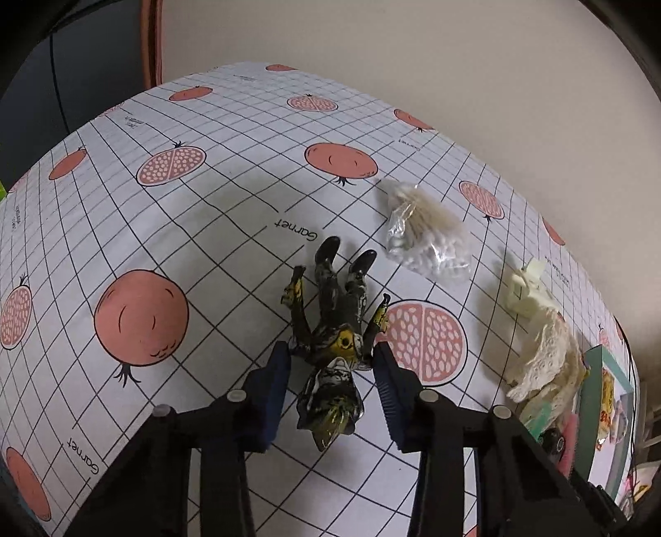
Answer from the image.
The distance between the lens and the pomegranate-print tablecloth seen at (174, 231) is 15.1cm.
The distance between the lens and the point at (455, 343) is 15.5cm.
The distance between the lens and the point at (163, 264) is 13.9cm.
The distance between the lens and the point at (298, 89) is 31.3cm.
